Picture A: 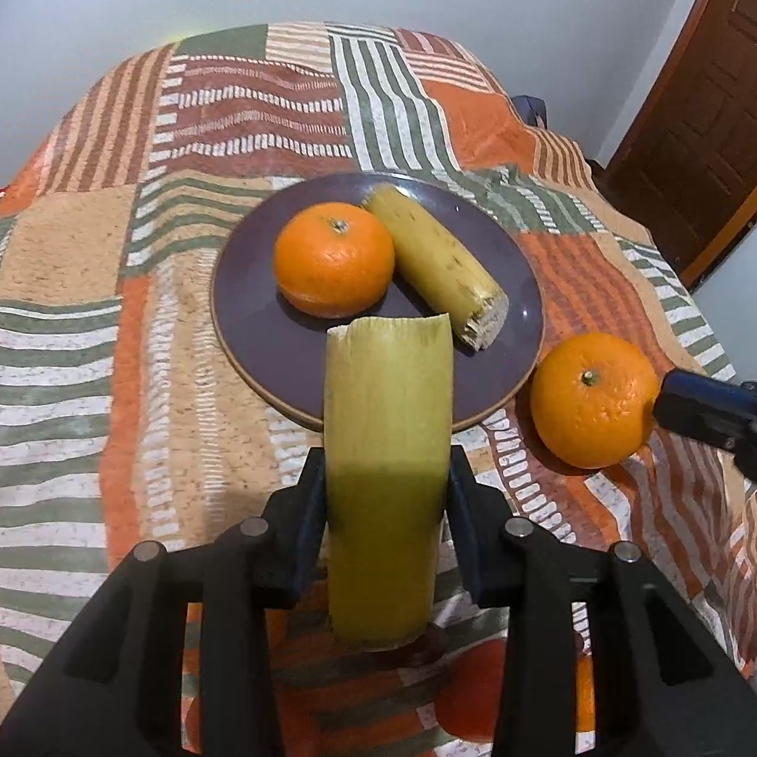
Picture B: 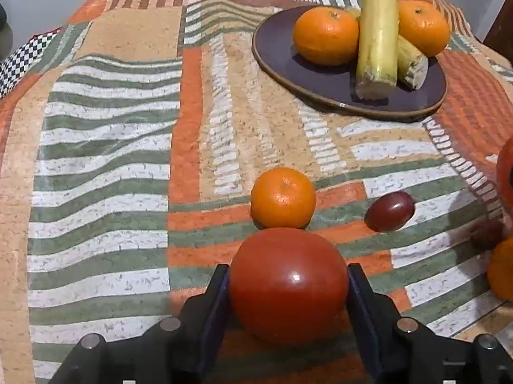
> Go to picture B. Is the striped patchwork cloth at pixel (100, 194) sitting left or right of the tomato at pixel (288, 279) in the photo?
left
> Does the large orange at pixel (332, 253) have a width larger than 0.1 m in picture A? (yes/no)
no
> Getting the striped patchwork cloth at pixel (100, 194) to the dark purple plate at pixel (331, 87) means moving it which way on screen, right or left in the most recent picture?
right
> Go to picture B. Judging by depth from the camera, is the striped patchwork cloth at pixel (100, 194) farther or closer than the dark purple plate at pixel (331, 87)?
closer
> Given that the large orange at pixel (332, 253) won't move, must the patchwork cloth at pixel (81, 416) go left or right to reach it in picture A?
right
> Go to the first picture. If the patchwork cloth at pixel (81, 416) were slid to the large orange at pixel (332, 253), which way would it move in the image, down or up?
up
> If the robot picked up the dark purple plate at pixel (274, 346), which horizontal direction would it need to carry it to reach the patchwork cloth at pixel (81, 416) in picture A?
left
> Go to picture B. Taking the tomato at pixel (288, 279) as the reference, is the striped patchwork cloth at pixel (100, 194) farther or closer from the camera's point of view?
farther
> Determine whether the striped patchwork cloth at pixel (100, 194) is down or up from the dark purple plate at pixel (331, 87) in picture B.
down
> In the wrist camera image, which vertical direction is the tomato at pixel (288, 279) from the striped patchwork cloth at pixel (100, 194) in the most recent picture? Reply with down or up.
down
